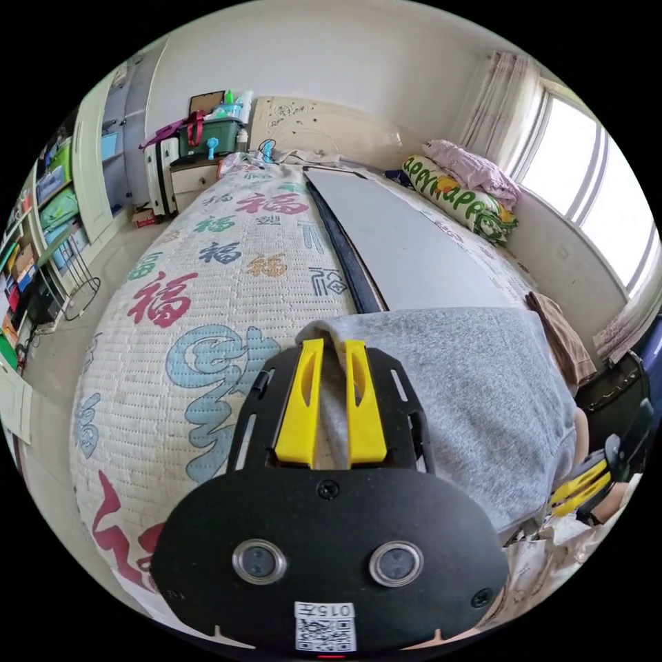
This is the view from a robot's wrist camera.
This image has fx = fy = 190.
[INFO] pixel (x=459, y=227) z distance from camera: 35.1 inches
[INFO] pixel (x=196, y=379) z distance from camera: 6.7 inches
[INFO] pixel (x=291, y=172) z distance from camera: 29.9 inches
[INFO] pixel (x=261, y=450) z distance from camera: 2.4 inches
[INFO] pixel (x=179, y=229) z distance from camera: 13.2 inches
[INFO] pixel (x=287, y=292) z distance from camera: 10.3 inches
